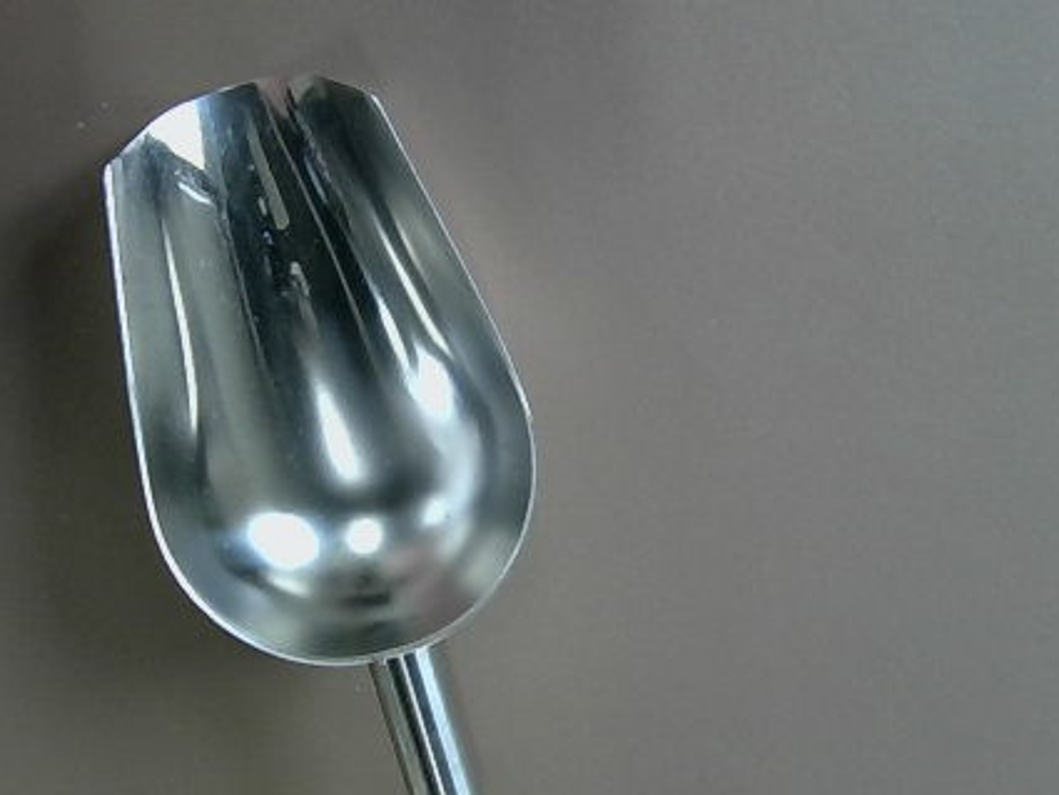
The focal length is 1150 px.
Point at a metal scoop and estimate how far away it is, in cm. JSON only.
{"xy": [330, 409], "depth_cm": 29.8}
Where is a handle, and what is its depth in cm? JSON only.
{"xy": [424, 733], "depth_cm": 29.6}
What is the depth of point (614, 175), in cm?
30.9
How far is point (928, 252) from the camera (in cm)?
32.1
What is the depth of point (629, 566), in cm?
34.1
